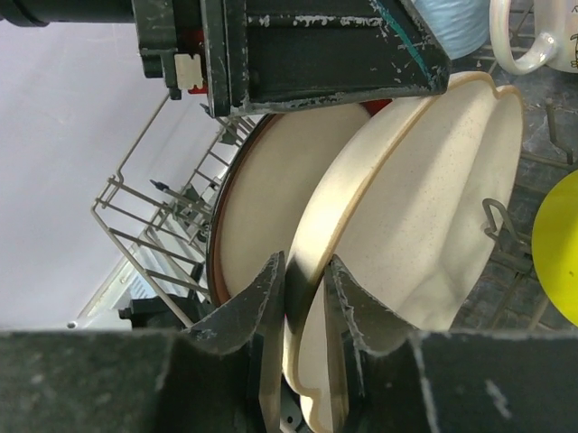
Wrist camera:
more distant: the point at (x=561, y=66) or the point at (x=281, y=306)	The point at (x=561, y=66)
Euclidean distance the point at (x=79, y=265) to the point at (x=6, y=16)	22.2 in
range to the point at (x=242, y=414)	2.5 in
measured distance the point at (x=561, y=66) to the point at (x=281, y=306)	13.0 in
